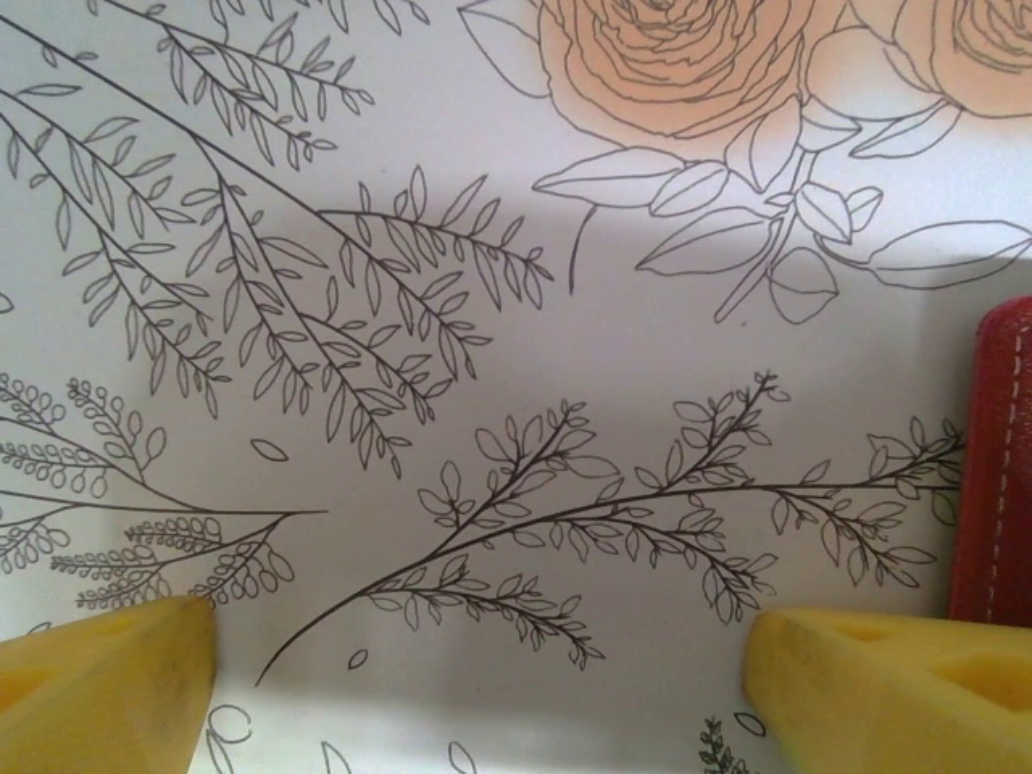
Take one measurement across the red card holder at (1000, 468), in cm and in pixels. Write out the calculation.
Physical size ~ 3.8 cm
Edge pixels: (990, 312), (990, 621)
Apparent size = 621 - 312 = 309 px
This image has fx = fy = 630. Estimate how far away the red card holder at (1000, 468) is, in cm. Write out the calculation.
Distance from the camera = focal length * physical size / apparent size = 630 * 3.8 / 309 = 7.7 cm
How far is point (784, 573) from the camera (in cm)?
8.7
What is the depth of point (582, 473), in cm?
8.8
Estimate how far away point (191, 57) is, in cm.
8.5
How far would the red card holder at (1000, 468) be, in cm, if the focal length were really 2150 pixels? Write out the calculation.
Distance from the camera = focal length * physical size / apparent size = 2150 * 3.8 / 309 = 26.4 cm
